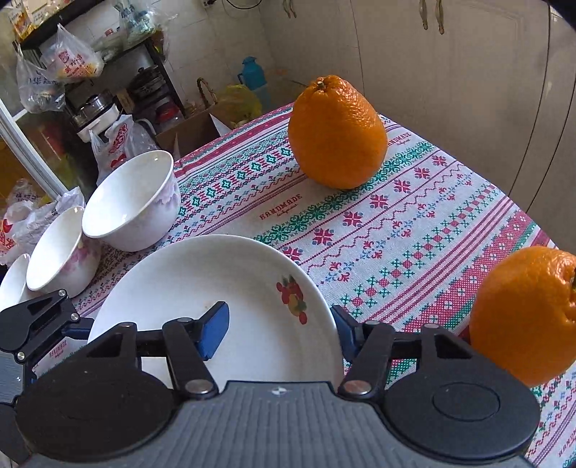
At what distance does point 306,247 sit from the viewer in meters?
0.20

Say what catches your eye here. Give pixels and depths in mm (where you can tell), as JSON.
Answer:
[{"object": "shelf", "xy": [53, 25]}, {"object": "patterned tablecloth", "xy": [396, 223], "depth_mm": 193}]

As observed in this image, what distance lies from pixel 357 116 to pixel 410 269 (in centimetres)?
11.2

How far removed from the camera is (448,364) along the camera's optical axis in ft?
0.19

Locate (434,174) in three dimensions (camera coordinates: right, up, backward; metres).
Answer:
(0.143, 0.067, -0.209)

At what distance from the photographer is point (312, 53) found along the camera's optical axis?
43.86 inches

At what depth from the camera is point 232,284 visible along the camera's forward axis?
0.552 ft

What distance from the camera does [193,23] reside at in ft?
3.61

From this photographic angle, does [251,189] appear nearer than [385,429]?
No

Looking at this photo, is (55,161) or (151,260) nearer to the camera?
(151,260)

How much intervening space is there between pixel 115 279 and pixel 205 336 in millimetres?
188

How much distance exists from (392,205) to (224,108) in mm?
1071

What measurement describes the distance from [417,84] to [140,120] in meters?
1.26

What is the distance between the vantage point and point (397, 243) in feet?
0.60

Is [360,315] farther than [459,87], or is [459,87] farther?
[459,87]

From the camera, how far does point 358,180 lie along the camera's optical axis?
0.661 feet

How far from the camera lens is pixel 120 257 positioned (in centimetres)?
24.7

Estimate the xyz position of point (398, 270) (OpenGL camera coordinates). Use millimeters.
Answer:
(82, -16, -171)
